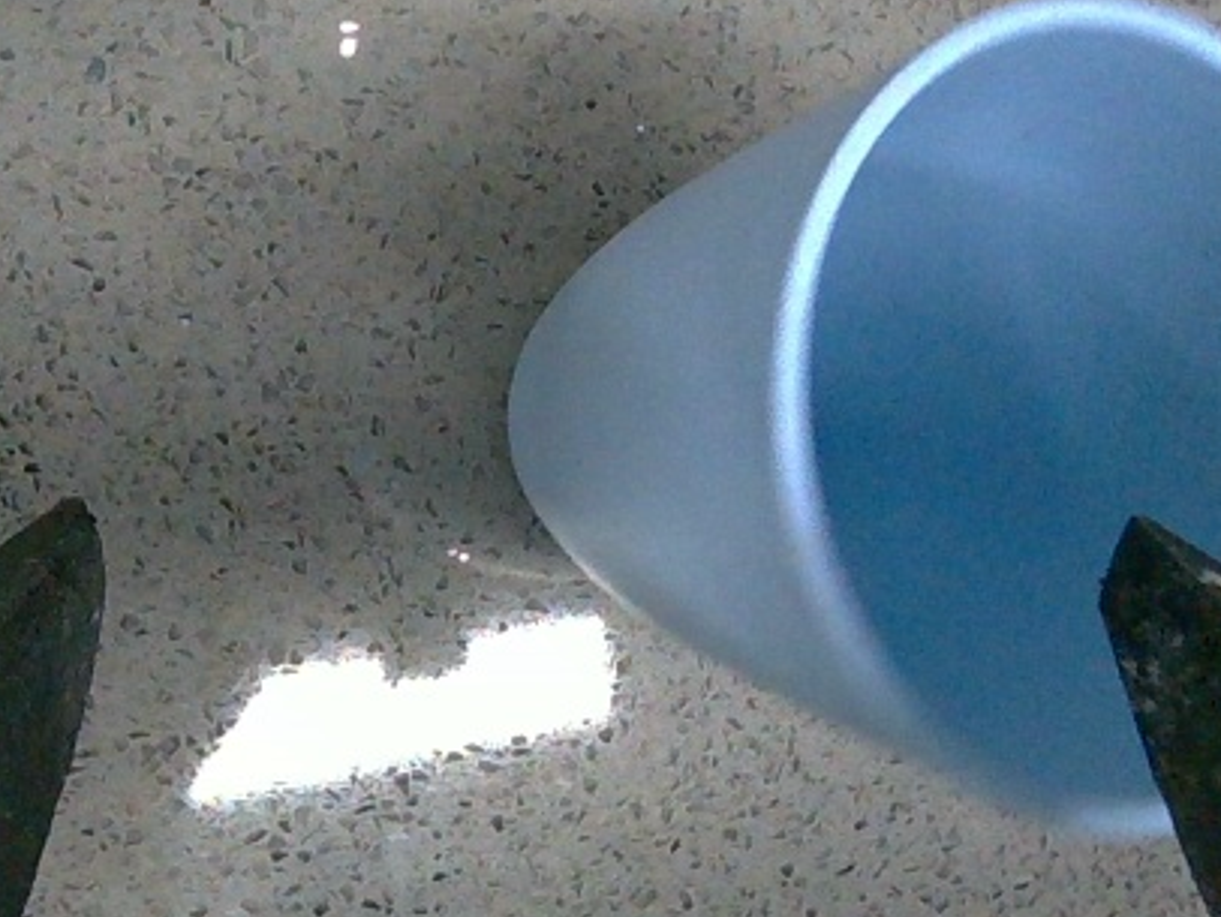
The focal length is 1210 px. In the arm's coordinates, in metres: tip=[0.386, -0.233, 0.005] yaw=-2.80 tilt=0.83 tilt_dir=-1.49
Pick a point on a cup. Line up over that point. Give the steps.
Cup: at (1051, 287)
Spot straight below the gripper: (365, 621)
Offset right in the image ≈ 0.073 m
Offset up in the image ≈ 0.042 m
Image right, in the arm's axes = (cos(yaw), sin(yaw)) = (cos(-2.80), sin(-2.80)) = (-0.942, -0.335)
Image up, in the arm's axes = (-sin(yaw), cos(yaw)) = (0.335, -0.942)
Move = offset right * image right + offset up * image up = 0.073 * (-0.942, -0.335) + 0.042 * (0.335, -0.942) = (-0.055, -0.064) m
New position = tip + move = (0.386, -0.233) + (-0.055, -0.064) = (0.331, -0.297) m
Distance to move = sqrt((-0.055)^2 + (-0.064)^2) = 0.084 m
Lined up before the move (within 0.02 m)? 0.084 >= 0.02, so no
